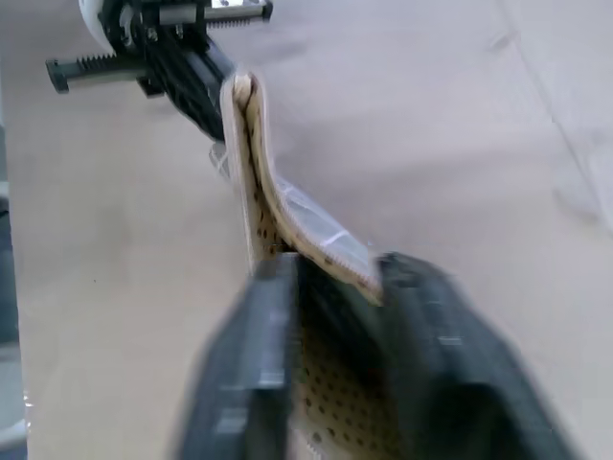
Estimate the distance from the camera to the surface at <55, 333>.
0.226 m

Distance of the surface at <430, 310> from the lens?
0.068 m

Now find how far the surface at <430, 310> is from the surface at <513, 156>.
0.243 m

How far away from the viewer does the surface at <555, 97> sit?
0.277 m

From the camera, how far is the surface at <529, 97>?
0.276 m

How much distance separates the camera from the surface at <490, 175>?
0.260 m

